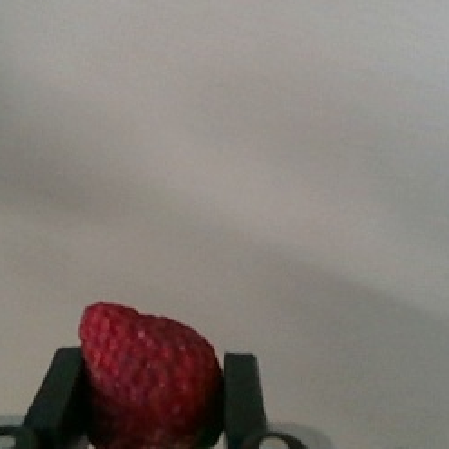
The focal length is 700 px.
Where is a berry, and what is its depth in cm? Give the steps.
Pixel: (151, 384)
Opposite edges: (89, 392), (221, 392)
Apparent span = 221 − 89 = 132 px
Physical span ≈ 2.7 cm
Distance from the camera = focal length × physical span / apparent span = 700 × 2.7 / 132 = 14.3 cm
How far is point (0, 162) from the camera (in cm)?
26.7
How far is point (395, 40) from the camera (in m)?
0.249
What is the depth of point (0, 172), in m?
0.268
